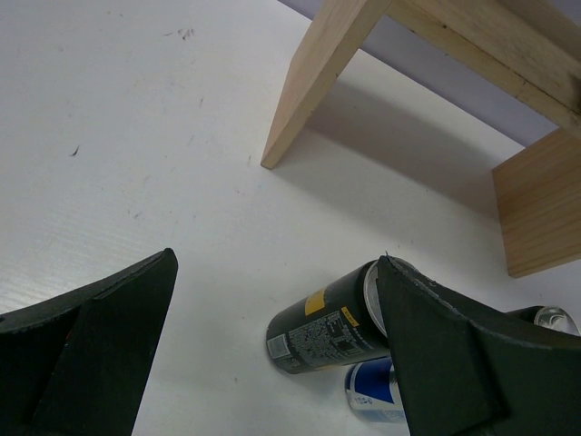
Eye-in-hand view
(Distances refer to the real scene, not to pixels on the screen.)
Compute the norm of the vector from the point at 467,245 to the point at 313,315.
13.3 inches
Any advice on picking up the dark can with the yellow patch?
Grip it gently across its round sides so it doesn't dent or roll away.
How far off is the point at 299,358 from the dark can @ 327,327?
2.2 inches
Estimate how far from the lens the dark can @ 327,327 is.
8.9 inches
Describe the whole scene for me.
A pale, slightly marked work surface is seen from above, with a light wooden frame or shelf standing at the top right. A few cans lie on their sides at the lower right, dark ones and a blue and silver one. Two black gripper fingers reach in from the bottom corners, the right one covering part of the cans.
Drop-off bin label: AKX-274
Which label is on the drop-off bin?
The drop-off bin label is AKX-274.
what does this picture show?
A gripper's black fingers over a pale surface, with some cans lying near a wooden structure.
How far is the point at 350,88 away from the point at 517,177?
11.5 inches
